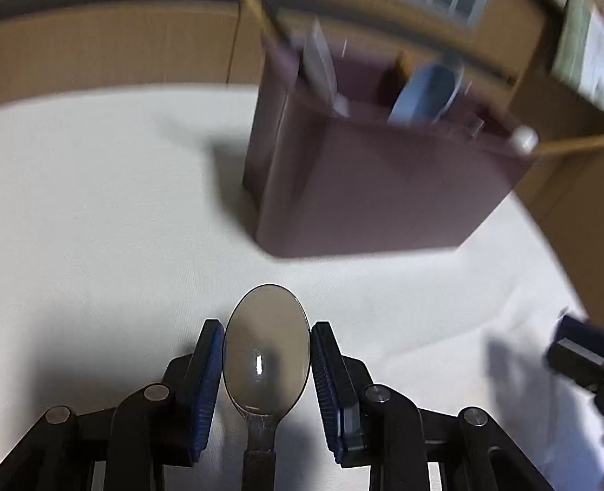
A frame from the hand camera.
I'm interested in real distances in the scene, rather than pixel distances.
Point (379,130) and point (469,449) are 122 millimeters apart.
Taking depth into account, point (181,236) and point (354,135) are 115 millimeters apart.
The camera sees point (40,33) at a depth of 183 millimeters.
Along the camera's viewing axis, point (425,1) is 282 millimeters out.
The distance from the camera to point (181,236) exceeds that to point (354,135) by 53 millimeters.
